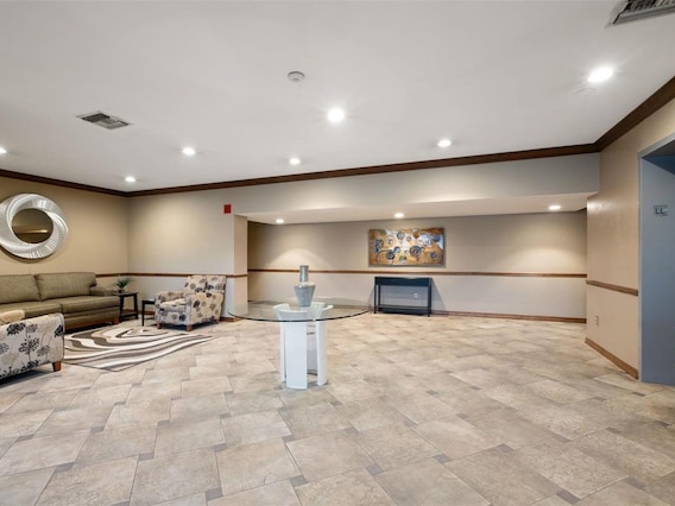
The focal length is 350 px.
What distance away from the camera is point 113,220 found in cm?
711

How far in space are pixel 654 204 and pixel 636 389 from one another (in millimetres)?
1730

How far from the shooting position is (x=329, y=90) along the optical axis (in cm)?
290

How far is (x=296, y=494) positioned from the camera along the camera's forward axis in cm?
179

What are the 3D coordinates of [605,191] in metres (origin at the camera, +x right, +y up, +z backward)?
(3.27, 0.75, -4.30)

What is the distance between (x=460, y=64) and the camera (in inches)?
99.9

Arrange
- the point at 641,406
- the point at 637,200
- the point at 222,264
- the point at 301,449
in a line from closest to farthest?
the point at 301,449 → the point at 641,406 → the point at 637,200 → the point at 222,264

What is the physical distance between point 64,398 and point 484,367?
407 centimetres

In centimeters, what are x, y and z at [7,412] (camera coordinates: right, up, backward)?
(-263, -127, -271)

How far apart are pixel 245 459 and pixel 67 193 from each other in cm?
656

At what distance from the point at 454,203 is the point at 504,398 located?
10.3ft

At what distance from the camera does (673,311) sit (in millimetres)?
3298

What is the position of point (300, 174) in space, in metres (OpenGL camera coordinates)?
(-0.64, 1.34, -5.87)

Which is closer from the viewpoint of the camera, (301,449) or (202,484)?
(202,484)

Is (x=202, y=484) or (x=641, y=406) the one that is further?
(x=641, y=406)

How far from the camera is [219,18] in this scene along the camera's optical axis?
6.58 feet

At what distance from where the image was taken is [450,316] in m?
6.98

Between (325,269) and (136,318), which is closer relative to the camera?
(136,318)

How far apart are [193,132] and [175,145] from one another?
23.9 inches

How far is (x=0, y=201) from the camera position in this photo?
5.42 metres

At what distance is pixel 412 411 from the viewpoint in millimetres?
2750

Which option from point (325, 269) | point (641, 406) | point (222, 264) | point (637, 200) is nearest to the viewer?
point (641, 406)

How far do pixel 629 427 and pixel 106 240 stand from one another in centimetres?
825
